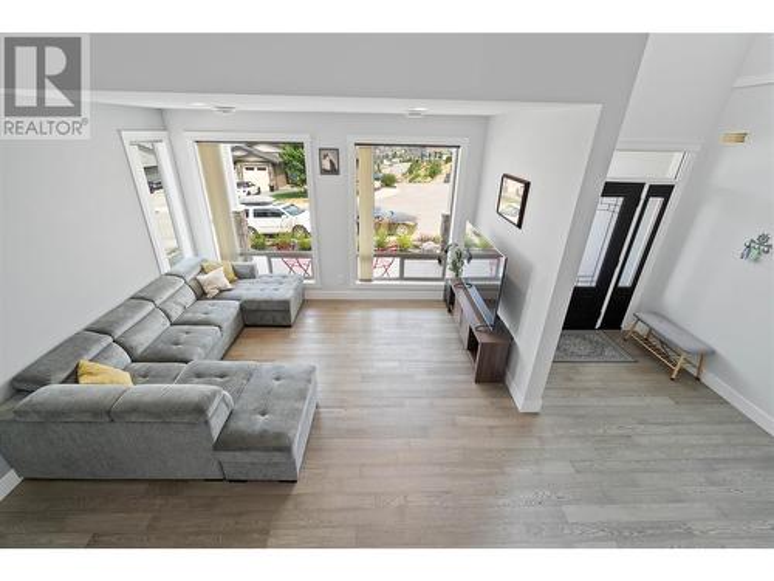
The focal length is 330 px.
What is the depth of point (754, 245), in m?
2.959
